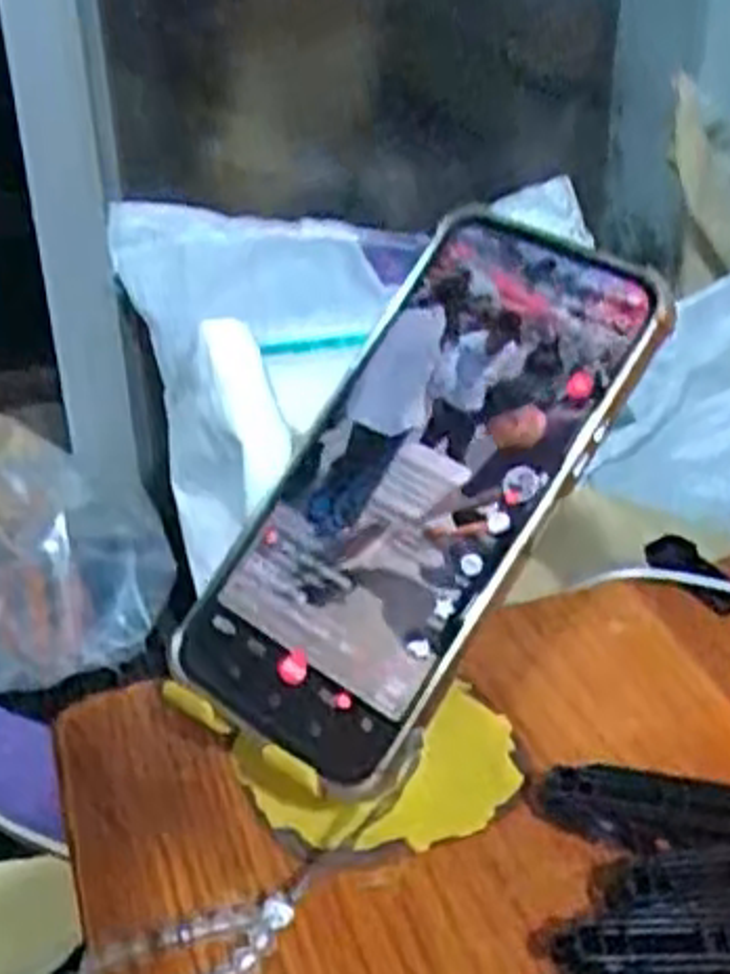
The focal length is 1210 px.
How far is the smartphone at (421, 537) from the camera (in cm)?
35.3
